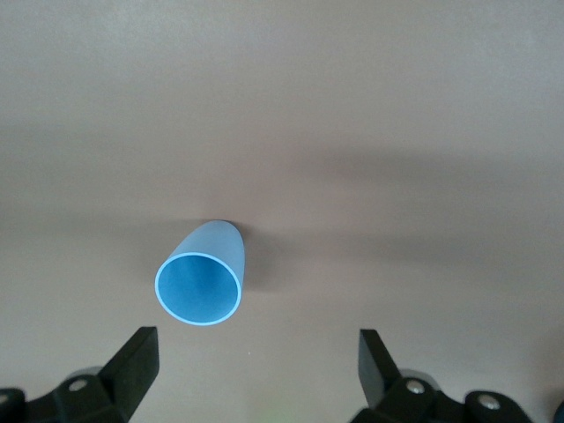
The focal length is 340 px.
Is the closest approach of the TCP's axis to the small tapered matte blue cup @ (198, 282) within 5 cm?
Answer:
No.
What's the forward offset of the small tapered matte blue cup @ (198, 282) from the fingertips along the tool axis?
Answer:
Around 0.204 m forward.
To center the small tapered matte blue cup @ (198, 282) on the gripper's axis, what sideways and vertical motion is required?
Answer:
Shift 0.080 m left and 0.040 m down.
